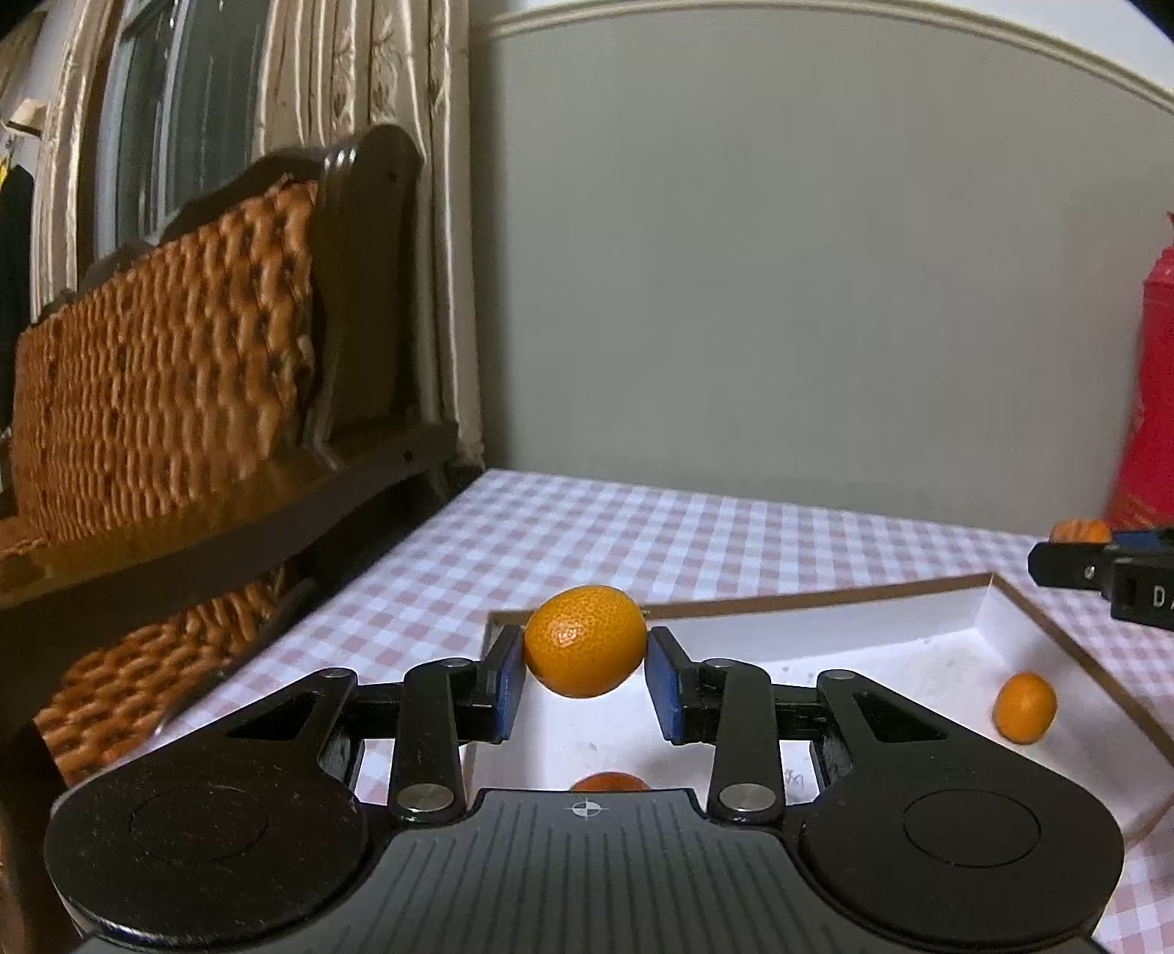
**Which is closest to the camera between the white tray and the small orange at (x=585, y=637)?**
That would be the small orange.

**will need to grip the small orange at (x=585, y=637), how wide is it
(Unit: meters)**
Probably around 0.033 metres.

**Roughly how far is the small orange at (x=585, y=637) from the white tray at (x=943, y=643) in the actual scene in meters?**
~0.287 metres

